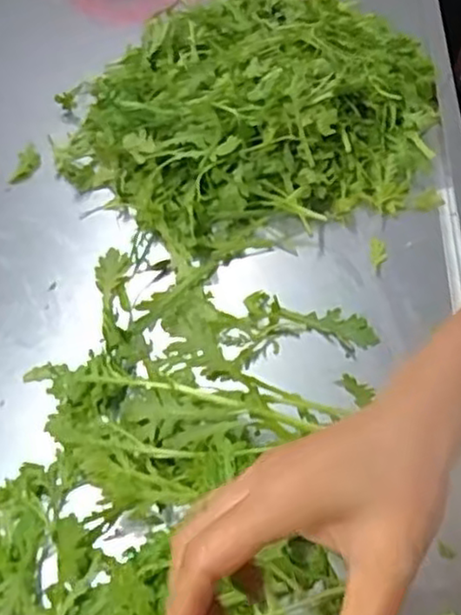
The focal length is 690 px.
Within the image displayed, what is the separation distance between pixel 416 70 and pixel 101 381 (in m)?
0.415

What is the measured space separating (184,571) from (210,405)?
0.163 metres

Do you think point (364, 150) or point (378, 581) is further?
point (364, 150)

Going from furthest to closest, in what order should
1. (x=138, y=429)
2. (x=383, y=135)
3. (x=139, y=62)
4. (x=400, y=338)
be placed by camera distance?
(x=139, y=62) > (x=383, y=135) > (x=400, y=338) > (x=138, y=429)

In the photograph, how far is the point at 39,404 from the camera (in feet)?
1.643

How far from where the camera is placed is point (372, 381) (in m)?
0.483

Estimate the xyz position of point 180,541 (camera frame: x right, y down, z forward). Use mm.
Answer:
(-19, 93, 302)

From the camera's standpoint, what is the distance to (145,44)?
0.675m

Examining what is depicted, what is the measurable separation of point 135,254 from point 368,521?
0.333 meters

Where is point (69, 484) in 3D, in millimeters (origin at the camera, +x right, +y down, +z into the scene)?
(-99, 107, 462)

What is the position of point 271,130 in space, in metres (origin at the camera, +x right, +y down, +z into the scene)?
(0.034, -0.147, 0.552)

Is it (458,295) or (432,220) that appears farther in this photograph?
(432,220)

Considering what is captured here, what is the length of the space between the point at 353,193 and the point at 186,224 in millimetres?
147

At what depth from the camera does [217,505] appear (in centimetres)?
30.4

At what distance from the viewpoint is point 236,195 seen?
1.859ft

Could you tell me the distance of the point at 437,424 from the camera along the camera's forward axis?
0.953 ft

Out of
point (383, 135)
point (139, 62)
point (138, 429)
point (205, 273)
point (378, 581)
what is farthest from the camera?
point (139, 62)

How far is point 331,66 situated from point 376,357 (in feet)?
0.878

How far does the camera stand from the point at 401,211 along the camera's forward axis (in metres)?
0.568

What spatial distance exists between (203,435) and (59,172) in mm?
310

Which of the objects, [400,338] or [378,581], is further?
[400,338]

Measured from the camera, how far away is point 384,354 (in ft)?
1.616

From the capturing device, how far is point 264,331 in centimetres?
51.2
